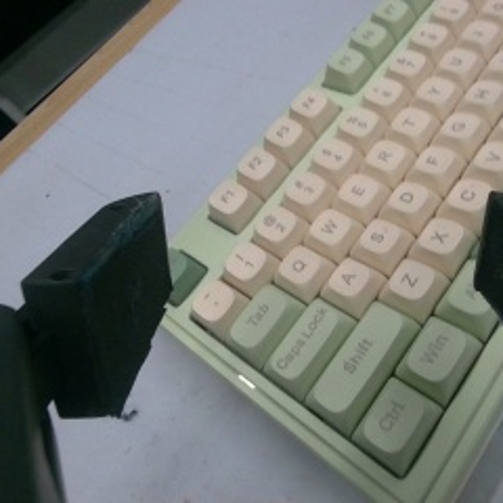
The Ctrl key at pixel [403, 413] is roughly 17 mm across.
